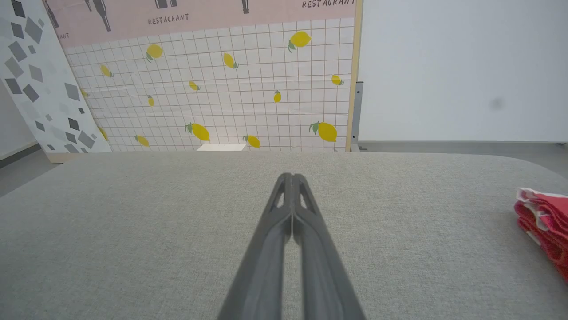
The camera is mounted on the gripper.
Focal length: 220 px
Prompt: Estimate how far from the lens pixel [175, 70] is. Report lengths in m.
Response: 0.902 m

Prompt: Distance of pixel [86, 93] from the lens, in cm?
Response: 102.2 cm

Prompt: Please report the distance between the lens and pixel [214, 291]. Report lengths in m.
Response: 0.204 m

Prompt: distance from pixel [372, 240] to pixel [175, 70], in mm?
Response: 976 mm

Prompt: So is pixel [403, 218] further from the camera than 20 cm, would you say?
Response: Yes

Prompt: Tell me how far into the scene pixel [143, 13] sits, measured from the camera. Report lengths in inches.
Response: 31.8 in

